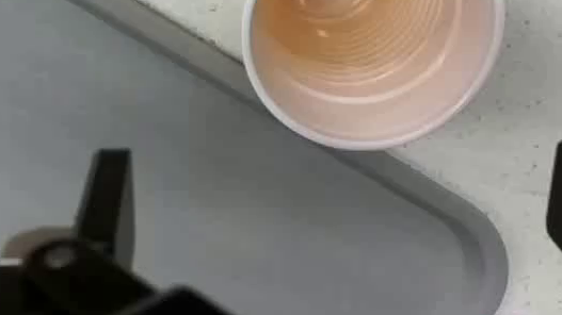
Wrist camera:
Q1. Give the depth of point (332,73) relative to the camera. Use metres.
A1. 0.342 metres

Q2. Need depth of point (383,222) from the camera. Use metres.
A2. 0.448 metres

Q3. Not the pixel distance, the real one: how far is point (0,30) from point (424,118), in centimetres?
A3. 21.6 centimetres

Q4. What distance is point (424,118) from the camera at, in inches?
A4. 11.7 inches

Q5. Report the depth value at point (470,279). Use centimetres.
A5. 46.5 centimetres

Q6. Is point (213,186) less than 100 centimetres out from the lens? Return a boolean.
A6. true

